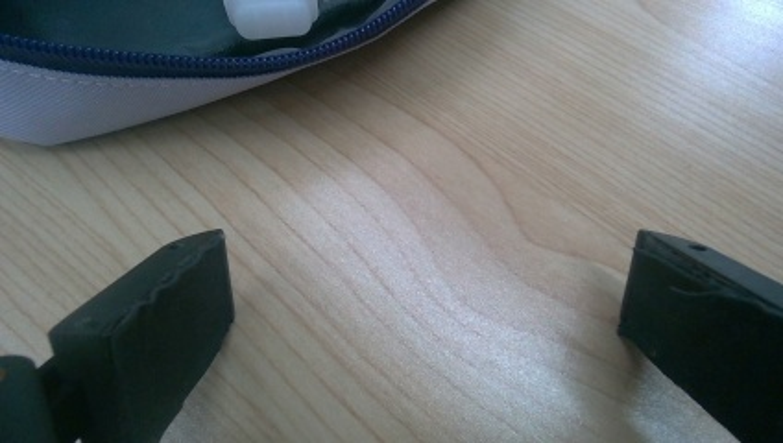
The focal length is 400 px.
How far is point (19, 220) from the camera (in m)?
0.108
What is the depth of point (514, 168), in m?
0.115
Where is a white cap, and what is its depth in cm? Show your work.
Position in the image: (265, 19)
Edges: (229, 20), (314, 20)
Span in pixels = 314 − 229 = 85 px
Actual span ≈ 2.3 cm
Distance = focal length × actual span ÷ span in pixels = 400 × 2.3 ÷ 85 = 10.8 cm
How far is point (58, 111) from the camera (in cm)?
10.2
